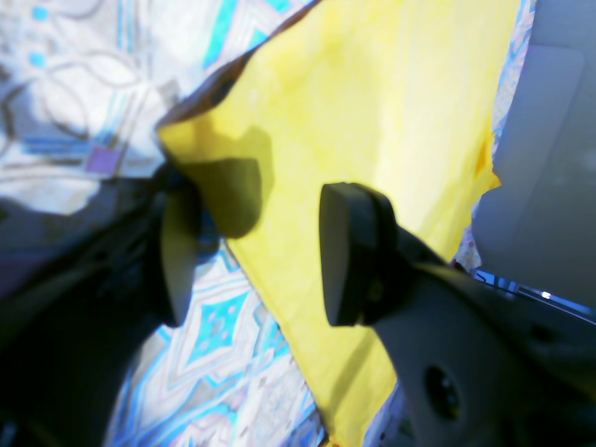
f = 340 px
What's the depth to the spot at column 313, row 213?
18.3 centimeters
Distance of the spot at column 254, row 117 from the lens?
12.6 centimeters
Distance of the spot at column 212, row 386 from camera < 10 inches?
yes
